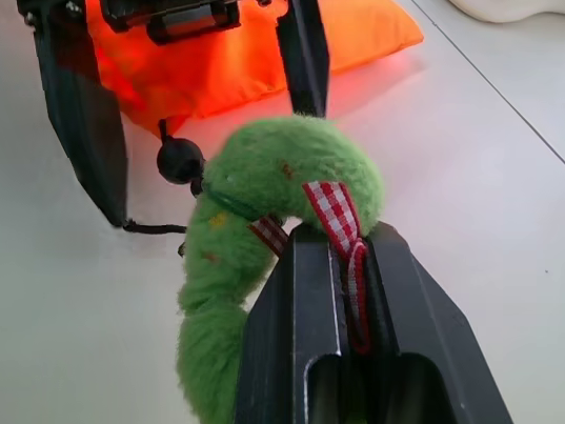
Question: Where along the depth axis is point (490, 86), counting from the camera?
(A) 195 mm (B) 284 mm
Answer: (B)

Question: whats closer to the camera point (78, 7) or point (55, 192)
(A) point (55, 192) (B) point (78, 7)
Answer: (B)

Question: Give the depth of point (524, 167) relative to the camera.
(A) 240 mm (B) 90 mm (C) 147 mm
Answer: (A)

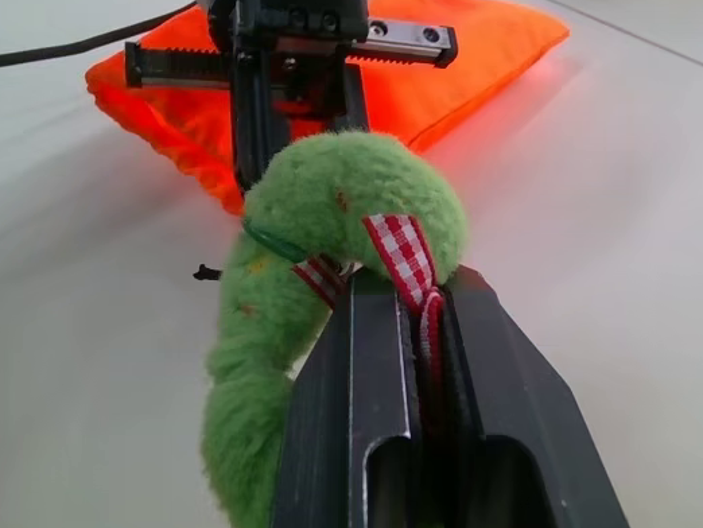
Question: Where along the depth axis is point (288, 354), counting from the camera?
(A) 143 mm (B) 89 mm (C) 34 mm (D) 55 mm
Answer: (B)

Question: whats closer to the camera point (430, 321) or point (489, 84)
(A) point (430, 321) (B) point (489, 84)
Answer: (A)

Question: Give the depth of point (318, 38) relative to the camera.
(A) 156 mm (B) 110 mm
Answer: (A)

